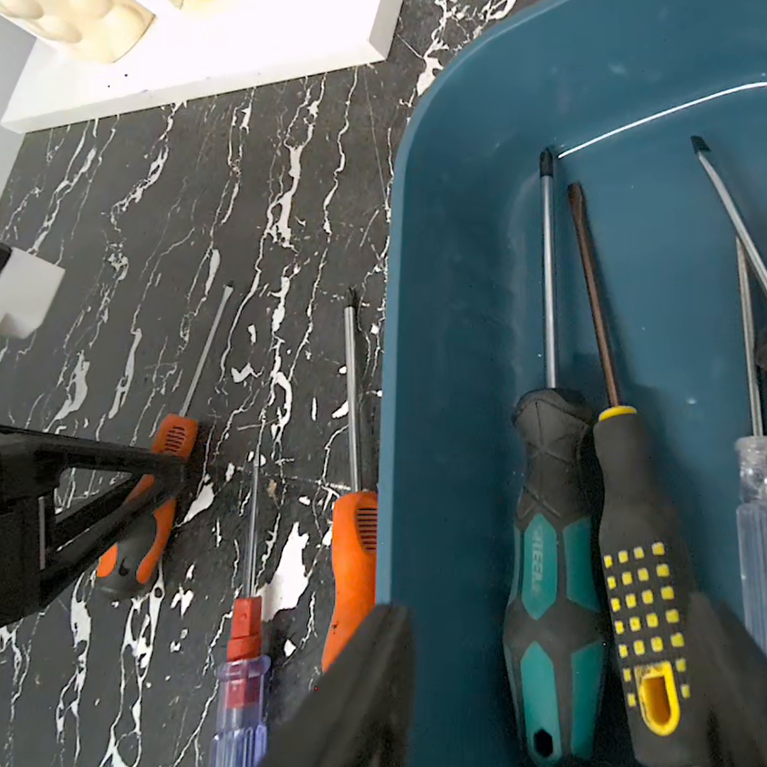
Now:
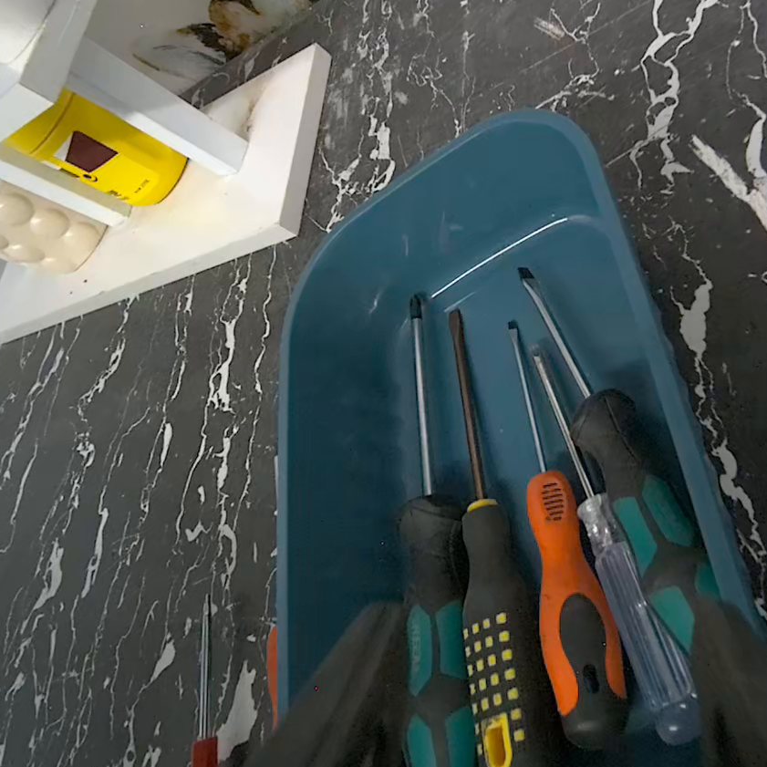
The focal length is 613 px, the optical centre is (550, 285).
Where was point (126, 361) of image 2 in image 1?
[168, 173]
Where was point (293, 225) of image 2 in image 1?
[382, 46]
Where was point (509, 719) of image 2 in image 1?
[673, 669]
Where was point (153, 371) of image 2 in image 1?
[200, 189]
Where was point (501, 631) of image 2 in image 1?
[659, 564]
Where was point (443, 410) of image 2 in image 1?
[566, 291]
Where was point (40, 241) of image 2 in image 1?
[78, 17]
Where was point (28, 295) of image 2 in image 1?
[59, 81]
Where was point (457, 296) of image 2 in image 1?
[595, 160]
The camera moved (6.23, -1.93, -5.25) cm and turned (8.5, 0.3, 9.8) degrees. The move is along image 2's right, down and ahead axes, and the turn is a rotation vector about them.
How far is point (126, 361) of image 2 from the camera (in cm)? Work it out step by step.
In image 1: (168, 173)
Lens distortion: small
Without the rotation = (168, 173) rotated by (-8.5, -0.3, -9.8) degrees = (161, 331)
Parallax in x = 161 − 126 = 35 px
Pixels from centre = 161 − 550 = -389 px
Depth = (focal length × move right − pixels from centre × move ahead) / parallax = (613 × 6.23 − (-389) × (-5.25)) / 35 = (3818.99 − 2042.25) / 35 = 1776.74 / 35 = 50.8 cm
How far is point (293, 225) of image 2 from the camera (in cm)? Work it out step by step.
In image 1: (382, 46)
Lens distortion: small, but non-square pixels can throw off triangulation
Depth ≈ 43.9 cm
